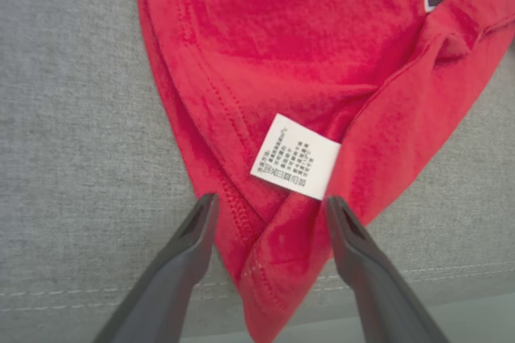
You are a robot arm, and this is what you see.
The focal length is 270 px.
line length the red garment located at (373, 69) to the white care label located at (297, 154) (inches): 2.6
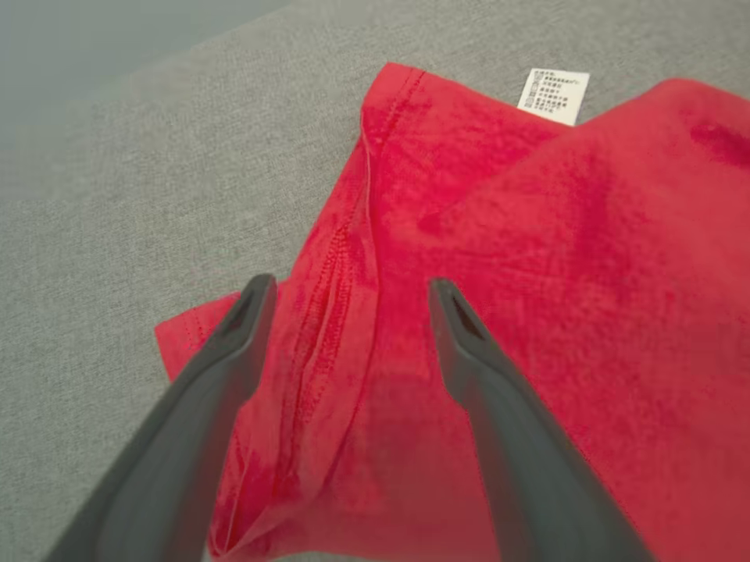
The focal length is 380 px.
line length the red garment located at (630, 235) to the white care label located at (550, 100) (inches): 3.2
